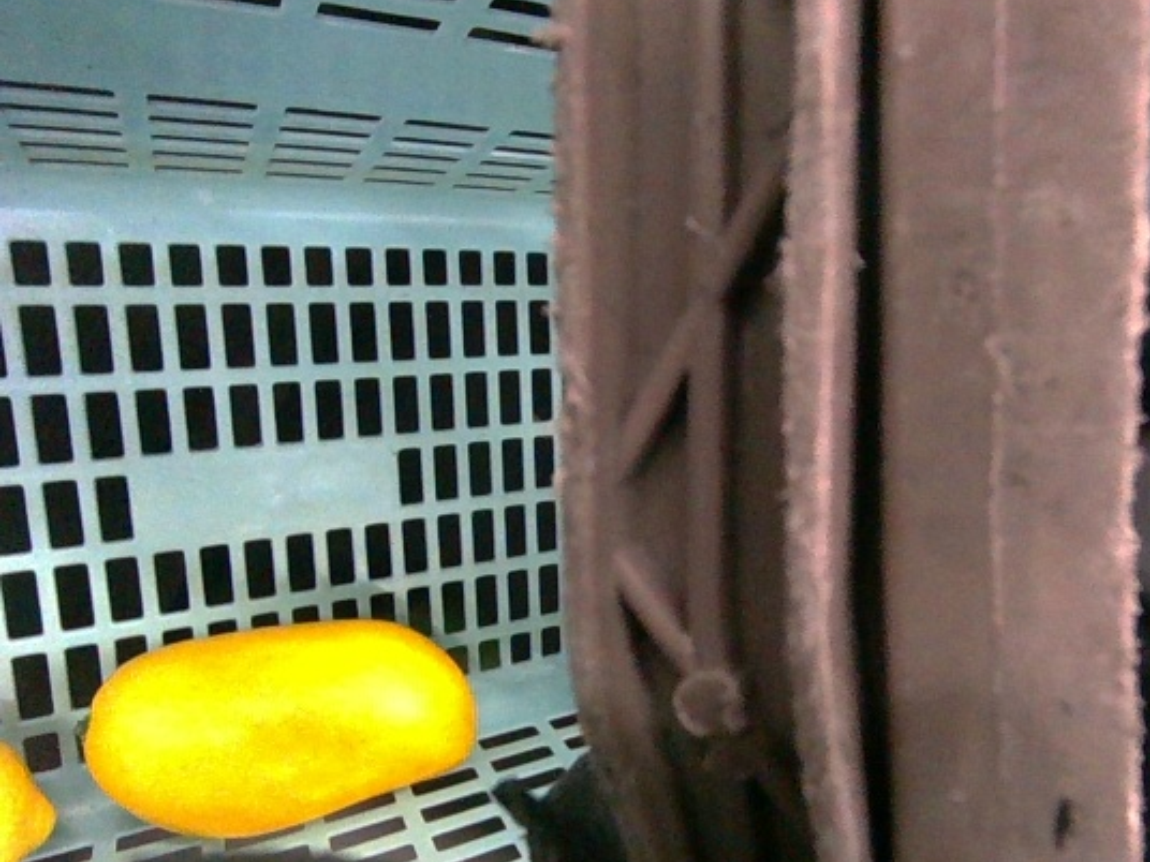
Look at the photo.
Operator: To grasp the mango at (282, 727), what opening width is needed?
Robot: 61 millimeters
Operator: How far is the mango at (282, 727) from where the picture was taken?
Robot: 256 millimeters
